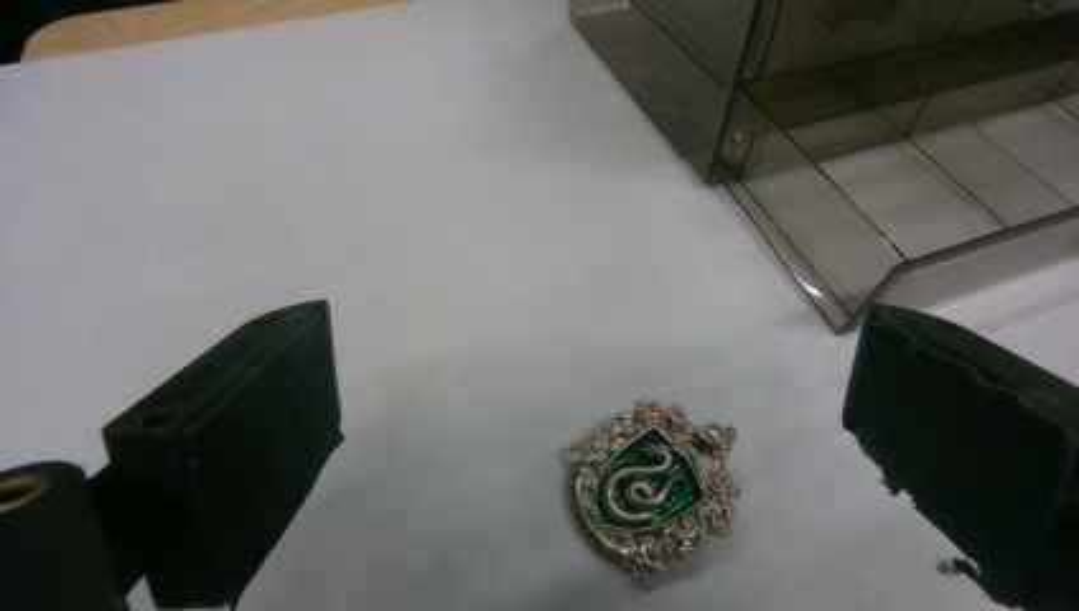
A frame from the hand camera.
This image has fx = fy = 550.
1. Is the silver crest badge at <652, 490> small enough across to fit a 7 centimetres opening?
yes
